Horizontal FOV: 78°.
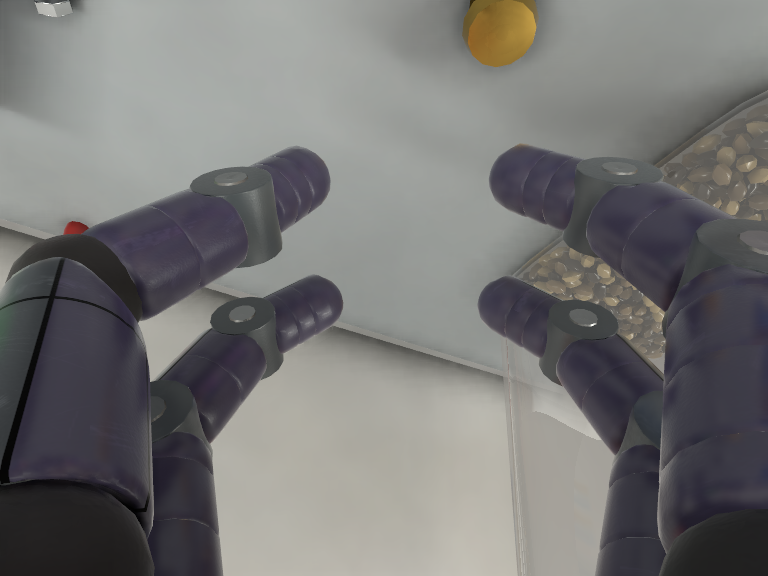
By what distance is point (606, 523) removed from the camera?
94 millimetres

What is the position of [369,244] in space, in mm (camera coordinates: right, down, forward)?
(-11, -32, 351)

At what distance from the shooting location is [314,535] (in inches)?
14.19

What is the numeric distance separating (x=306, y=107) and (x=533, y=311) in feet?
0.59

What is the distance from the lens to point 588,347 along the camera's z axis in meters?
0.13

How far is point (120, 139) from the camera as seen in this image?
281 mm

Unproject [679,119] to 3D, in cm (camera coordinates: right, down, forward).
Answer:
(15.9, -9.1, 25.6)

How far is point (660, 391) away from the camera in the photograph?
112 millimetres

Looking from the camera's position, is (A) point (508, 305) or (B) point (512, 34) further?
(B) point (512, 34)

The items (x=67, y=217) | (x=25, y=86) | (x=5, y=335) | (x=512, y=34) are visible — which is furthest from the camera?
(x=67, y=217)

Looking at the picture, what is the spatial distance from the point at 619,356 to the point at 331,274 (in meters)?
0.28

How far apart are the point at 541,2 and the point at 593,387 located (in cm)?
17.7

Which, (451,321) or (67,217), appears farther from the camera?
(451,321)

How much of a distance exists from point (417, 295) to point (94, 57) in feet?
0.88

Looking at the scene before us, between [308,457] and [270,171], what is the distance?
31.6cm

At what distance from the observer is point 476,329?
0.45 meters

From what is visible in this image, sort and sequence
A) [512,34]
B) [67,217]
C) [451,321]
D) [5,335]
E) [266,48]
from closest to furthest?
[5,335], [512,34], [266,48], [67,217], [451,321]

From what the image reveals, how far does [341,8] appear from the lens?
0.709ft

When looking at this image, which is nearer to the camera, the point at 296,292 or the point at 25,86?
the point at 296,292

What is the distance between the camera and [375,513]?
1.285 ft

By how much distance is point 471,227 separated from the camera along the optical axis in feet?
1.09

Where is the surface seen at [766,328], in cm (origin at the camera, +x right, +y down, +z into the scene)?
(4.9, 0.5, 6.0)

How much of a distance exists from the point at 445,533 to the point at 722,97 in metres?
0.37
